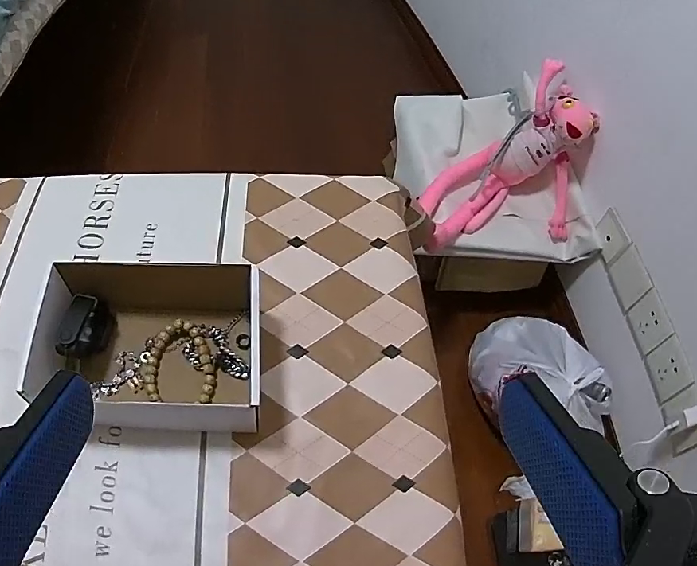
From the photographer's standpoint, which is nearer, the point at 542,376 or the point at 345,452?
the point at 345,452

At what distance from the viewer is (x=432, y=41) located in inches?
58.12

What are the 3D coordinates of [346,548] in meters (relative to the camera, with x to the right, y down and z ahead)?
(0.003, 0.203, 0.338)

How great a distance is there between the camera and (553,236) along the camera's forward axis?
87.2cm

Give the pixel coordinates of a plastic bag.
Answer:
(538, 363)

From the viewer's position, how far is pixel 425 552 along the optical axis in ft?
1.120

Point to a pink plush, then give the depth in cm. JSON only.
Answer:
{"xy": [514, 165], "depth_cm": 88.0}

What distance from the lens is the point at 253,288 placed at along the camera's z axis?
0.370 meters

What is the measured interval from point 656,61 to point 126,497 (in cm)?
87.4

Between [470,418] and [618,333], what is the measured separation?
12.25 inches

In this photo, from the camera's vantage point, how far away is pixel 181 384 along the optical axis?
1.276ft

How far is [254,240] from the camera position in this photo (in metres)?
0.482

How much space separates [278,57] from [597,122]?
1.047m

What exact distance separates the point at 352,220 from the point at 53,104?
1.199 meters

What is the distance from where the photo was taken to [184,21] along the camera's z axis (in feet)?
5.022

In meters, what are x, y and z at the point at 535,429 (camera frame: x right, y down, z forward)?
(0.040, 0.032, 0.097)

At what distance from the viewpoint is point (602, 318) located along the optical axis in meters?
0.836

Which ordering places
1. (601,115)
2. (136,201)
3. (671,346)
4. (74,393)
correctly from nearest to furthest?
(74,393)
(136,201)
(671,346)
(601,115)

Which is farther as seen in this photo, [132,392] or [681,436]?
[681,436]
